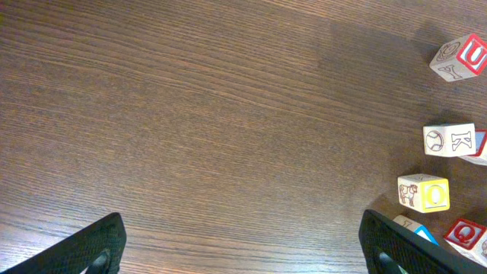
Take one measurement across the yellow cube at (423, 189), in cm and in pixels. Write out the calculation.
True size: about 4.0 cm
Edges: (423, 173), (423, 212)
Apparent size = 212 - 173 = 39 px
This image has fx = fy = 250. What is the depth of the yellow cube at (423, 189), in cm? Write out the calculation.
Distance = focal length * true size / apparent size = 250 * 4.0 / 39 = 25.6 cm
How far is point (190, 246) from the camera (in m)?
0.248
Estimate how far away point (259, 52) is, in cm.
25.2
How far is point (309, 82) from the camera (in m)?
0.257
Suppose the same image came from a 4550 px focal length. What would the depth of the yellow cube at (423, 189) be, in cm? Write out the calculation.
Distance = focal length * true size / apparent size = 4550 * 4.0 / 39 = 466.7 cm
